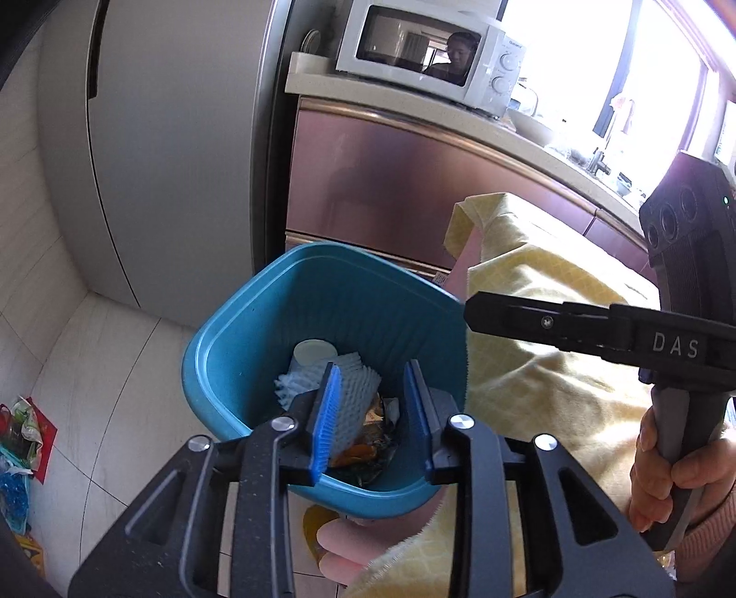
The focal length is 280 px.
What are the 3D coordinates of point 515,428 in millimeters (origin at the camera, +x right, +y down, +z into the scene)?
(75, 68, 123)

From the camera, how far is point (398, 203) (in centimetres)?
57.4

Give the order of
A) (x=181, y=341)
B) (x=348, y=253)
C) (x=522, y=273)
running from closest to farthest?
(x=522, y=273) < (x=348, y=253) < (x=181, y=341)

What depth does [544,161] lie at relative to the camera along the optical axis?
45.9cm

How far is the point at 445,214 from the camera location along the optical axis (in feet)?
1.903

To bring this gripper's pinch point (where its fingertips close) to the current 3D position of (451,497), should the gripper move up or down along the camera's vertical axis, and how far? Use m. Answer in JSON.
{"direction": "down", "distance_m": 0.073}

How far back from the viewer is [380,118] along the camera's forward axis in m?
0.450

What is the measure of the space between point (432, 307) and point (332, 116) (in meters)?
0.420

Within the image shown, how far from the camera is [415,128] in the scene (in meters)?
0.456

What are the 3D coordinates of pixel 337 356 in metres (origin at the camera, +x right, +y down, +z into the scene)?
(-0.040, 0.069, 0.326)

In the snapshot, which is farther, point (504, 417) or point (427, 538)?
point (504, 417)

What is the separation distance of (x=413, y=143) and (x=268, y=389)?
479 mm

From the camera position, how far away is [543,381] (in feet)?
0.456

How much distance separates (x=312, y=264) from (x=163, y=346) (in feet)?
2.791

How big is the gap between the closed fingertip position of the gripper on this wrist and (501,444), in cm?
7.6

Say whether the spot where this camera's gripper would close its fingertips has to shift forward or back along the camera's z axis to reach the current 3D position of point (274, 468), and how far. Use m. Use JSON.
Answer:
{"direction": "back", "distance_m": 0.076}

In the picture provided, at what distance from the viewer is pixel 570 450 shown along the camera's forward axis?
0.361 feet

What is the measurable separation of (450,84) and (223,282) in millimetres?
749

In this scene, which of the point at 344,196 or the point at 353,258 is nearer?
the point at 353,258

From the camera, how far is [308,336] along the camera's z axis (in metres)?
0.321

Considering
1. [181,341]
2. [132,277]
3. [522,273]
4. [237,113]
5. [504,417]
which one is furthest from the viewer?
[181,341]

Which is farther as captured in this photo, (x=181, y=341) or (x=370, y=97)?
(x=181, y=341)

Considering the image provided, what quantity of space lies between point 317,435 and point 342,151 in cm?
54.0

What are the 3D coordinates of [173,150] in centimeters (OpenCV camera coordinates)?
(-39.4, -29.3, 40.5)

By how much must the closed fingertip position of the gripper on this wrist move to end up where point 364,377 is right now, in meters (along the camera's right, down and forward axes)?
(-0.008, 0.056, 0.182)

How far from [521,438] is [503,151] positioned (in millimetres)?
539

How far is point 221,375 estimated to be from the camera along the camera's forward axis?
0.623ft
